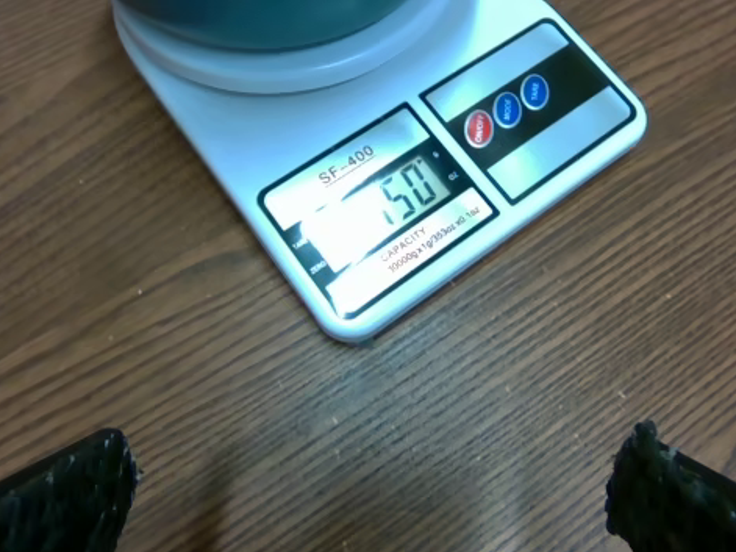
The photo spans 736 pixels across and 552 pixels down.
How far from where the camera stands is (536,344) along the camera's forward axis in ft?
0.576

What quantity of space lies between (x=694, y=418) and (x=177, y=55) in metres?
0.220

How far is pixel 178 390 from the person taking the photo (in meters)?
0.174

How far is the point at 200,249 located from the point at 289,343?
5.1cm

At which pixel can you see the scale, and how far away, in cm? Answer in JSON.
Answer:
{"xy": [239, 138], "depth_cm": 18.9}

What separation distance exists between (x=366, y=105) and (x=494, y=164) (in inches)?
2.06

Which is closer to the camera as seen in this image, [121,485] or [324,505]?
[121,485]

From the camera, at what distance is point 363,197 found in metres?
0.180

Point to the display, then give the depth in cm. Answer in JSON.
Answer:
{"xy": [378, 208], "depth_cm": 17.9}

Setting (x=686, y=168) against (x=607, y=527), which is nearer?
(x=607, y=527)

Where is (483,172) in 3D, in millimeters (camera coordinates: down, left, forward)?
(-37, -42, 183)

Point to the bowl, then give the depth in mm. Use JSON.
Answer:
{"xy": [271, 21], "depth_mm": 159}

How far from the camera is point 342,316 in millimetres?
167

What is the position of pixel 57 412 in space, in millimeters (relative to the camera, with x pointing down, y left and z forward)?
(46, 105, 173)

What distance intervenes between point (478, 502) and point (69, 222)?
18.2 centimetres

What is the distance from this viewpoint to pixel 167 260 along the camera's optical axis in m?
0.193

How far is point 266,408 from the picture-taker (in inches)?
6.73

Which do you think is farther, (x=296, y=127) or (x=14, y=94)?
(x=14, y=94)

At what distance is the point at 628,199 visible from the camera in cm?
19.5

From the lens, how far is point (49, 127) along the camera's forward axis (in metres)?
0.218
